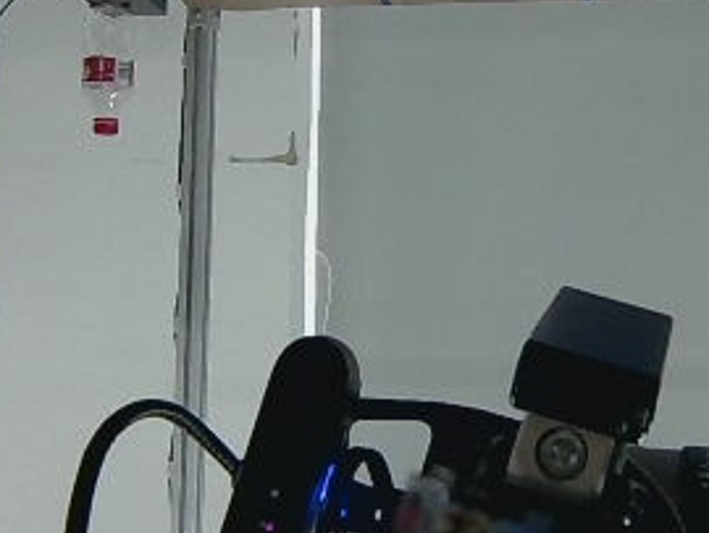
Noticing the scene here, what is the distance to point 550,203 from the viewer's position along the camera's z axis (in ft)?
7.601

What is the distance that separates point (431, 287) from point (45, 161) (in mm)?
820

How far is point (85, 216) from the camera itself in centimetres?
249.2

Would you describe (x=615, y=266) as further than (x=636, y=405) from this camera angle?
Yes

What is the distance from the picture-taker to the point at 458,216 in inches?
93.22

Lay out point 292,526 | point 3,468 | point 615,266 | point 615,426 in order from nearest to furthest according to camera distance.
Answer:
1. point 615,426
2. point 292,526
3. point 615,266
4. point 3,468

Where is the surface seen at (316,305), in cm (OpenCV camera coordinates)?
(-7.3, 7.7, 245.1)

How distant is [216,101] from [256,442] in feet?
3.823

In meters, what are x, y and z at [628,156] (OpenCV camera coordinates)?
(0.523, -0.209, 2.275)

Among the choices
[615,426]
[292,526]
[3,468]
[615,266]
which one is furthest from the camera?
[3,468]

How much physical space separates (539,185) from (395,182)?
0.946ft

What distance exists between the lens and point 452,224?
237.1 centimetres

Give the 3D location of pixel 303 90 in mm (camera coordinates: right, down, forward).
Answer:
(-103, -355, 2454)

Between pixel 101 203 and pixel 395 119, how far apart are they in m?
0.608

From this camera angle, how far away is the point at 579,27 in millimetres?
2300

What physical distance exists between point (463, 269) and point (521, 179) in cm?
20.7

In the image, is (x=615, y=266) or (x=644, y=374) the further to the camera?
(x=615, y=266)

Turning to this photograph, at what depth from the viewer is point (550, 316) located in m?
0.242

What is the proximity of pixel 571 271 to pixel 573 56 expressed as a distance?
1.369ft

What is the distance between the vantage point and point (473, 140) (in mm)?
2359

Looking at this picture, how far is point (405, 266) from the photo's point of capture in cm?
239.7

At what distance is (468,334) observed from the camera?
2.361 metres

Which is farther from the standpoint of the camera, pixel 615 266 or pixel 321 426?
pixel 615 266
